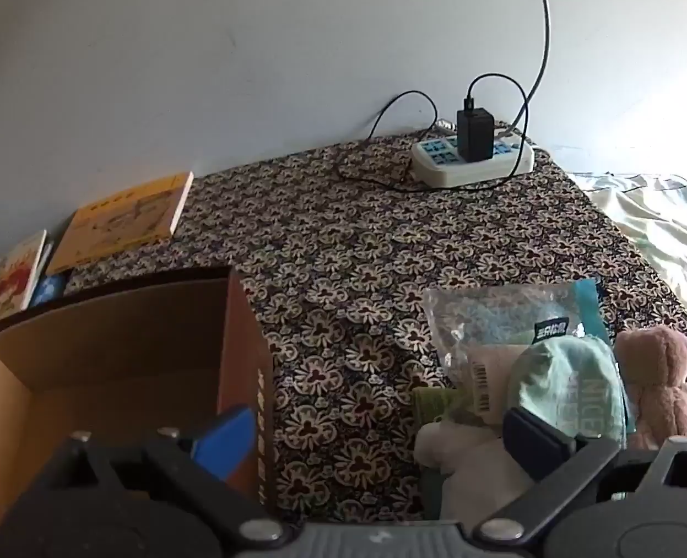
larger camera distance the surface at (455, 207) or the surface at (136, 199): The surface at (136, 199)
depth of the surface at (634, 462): 7.2 centimetres
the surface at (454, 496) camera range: 19.2 centimetres
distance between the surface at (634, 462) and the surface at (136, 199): 73.1 centimetres
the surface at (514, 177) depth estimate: 53.5 centimetres
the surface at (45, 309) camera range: 30.8 centimetres
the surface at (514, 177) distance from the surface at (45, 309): 59.0 centimetres
